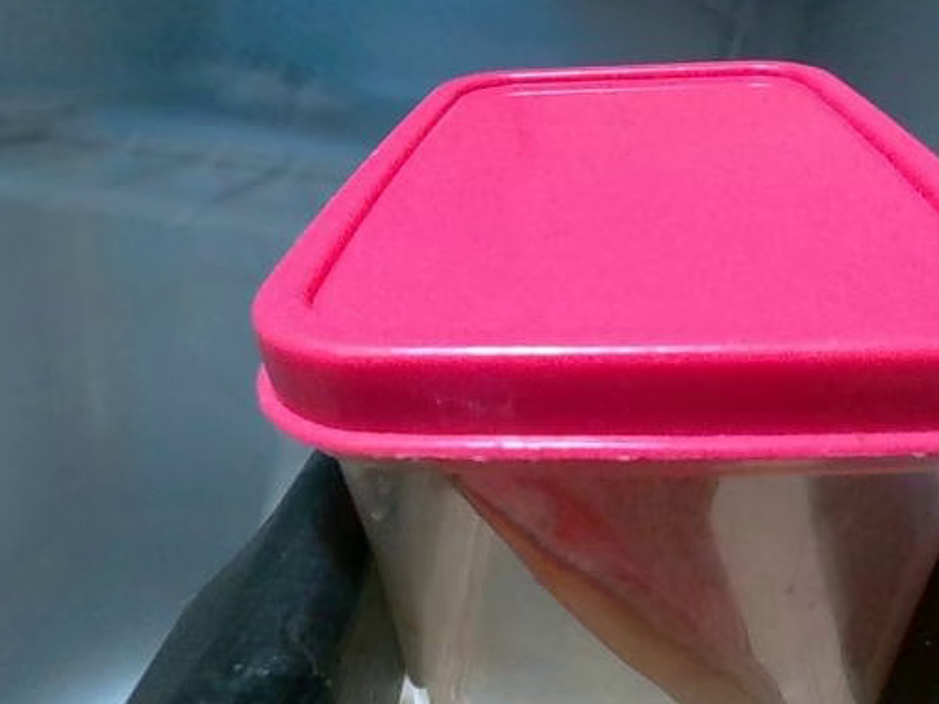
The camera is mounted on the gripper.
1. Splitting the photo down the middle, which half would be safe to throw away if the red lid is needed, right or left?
left
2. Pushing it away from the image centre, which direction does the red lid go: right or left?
right
